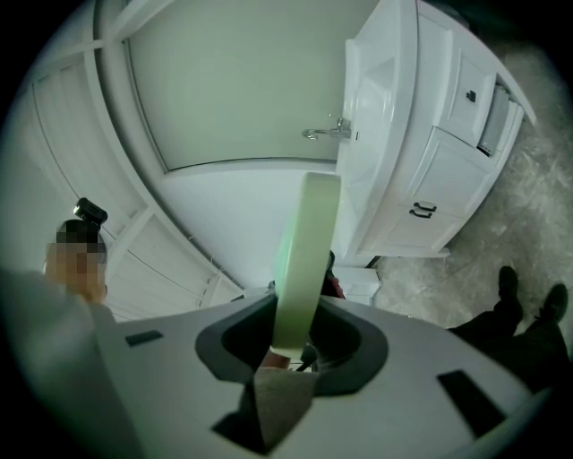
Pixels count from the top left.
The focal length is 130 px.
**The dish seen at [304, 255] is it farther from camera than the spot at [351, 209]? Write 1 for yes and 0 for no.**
0

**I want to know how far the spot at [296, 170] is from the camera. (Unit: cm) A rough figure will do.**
87 cm

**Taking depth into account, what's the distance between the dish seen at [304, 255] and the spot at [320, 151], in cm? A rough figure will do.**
101 cm

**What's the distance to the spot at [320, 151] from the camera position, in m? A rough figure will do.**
0.89 m

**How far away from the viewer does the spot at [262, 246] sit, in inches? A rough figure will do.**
67 in

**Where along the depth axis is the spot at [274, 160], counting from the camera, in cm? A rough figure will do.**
98 cm

